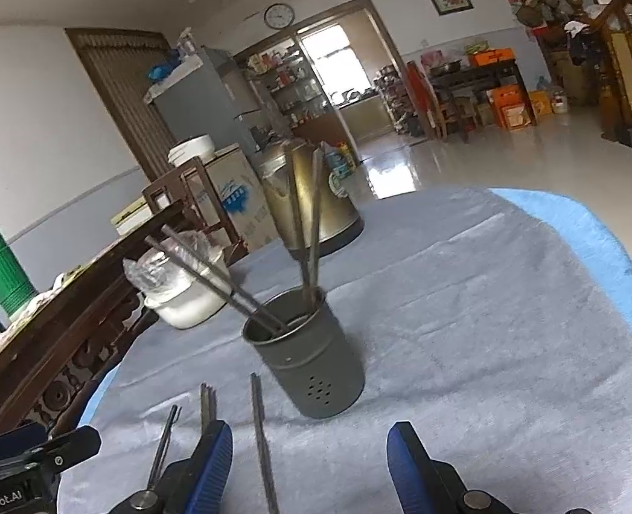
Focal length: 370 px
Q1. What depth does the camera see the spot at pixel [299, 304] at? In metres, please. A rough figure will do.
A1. Roughly 0.35 metres.

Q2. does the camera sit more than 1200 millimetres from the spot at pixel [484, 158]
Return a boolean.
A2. True

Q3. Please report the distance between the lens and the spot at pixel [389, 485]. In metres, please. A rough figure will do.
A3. Roughly 0.22 metres.

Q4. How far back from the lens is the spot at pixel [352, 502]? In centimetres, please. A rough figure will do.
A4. Roughly 22 centimetres.

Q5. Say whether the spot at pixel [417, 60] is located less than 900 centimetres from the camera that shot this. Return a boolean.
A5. True

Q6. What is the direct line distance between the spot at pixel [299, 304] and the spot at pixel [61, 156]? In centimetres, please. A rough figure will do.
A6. Roughly 223 centimetres.

